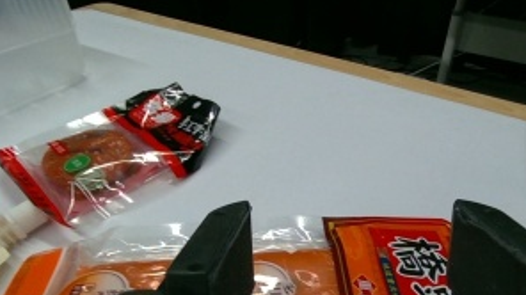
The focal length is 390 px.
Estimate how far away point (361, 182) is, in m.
0.29
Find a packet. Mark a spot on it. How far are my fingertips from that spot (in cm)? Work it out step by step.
Where the fingertips would meet: at (347, 223), depth ~ 11.2 cm
Packet: at (134, 144), depth ~ 28.6 cm
Ahead = object depth - fingertip depth = 28.6 - 11.2 = 17.4 cm
Right of the fingertips ~ -14.5 cm
Down from the fingertips ~ -4.8 cm
Total distance = sqrt(ahead**2 + right**2 + down**2) = sqrt(17.4**2 + (-14.5)**2 + (-4.8)**2) = 23.2 cm
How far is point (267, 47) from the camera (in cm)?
51.2
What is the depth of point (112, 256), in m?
0.23
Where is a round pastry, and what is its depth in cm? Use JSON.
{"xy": [86, 160], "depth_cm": 26.6}
